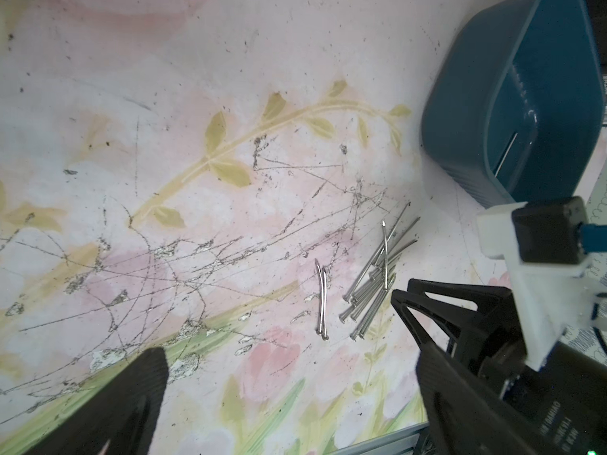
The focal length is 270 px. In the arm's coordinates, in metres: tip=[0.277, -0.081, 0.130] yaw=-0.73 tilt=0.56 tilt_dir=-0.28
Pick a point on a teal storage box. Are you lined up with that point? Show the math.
Teal storage box: pixel (512, 117)
Spot straight below the gripper: (213, 250)
Offset right in the image ≈ 0.380 m
Offset up in the image ≈ 0.100 m
Image right, in the arm's axes = (cos(yaw), sin(yaw)) = (cos(-0.73), sin(-0.73)) = (0.745, -0.667)
Image up, in the arm's axes = (-sin(yaw), cos(yaw)) = (0.667, 0.745)
Move = offset right * image right + offset up * image up = 0.380 * (0.745, -0.667) + 0.100 * (0.667, 0.745) = (0.350, -0.179) m
Goal = tip + move = (0.277, -0.081) + (0.350, -0.179) = (0.627, -0.260) m
Distance to move = sqrt(0.350^2 + (-0.179)^2) = 0.393 m
Lined up (within 0.02 m)? 0.393 >= 0.02, so no
